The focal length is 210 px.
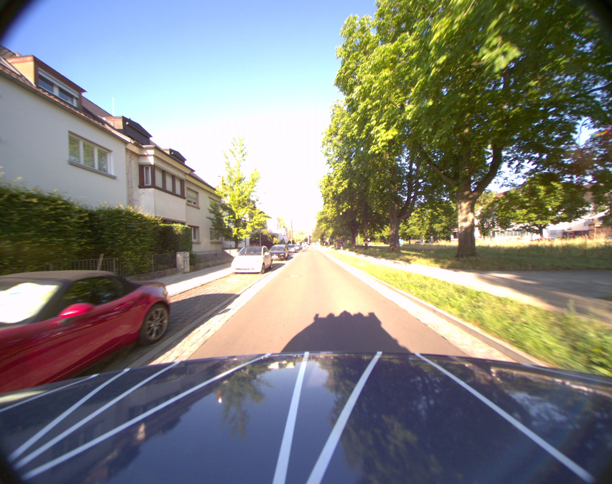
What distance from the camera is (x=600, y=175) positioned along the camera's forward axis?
851 cm

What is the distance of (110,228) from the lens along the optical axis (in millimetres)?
7560

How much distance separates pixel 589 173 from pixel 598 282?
5.50 m

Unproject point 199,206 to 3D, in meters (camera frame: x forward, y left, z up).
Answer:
(19.17, 9.60, 3.37)

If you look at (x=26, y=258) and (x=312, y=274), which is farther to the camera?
(x=312, y=274)

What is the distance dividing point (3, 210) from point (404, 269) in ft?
44.6

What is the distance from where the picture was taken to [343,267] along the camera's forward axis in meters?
14.4

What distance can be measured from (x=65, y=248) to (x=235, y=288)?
16.0ft

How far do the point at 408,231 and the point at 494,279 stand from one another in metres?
60.3

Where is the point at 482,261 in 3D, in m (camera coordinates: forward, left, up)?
(10.34, -8.43, -0.82)

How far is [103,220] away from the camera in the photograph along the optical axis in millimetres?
7583

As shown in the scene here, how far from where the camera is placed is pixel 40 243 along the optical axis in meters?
5.53

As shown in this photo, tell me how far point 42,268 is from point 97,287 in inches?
193

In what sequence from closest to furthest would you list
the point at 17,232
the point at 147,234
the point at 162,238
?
the point at 17,232, the point at 147,234, the point at 162,238

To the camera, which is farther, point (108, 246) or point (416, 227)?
point (416, 227)

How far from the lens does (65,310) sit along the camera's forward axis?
245 centimetres

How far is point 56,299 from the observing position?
2340 mm

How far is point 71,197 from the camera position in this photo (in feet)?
28.5

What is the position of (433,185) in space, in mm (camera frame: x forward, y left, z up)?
(14729, -8670, 4048)

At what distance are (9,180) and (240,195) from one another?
45.3 ft

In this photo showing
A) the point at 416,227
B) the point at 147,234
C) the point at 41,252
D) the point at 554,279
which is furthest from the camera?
the point at 416,227

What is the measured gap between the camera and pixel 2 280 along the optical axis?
4.84m

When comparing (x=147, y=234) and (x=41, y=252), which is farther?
(x=147, y=234)
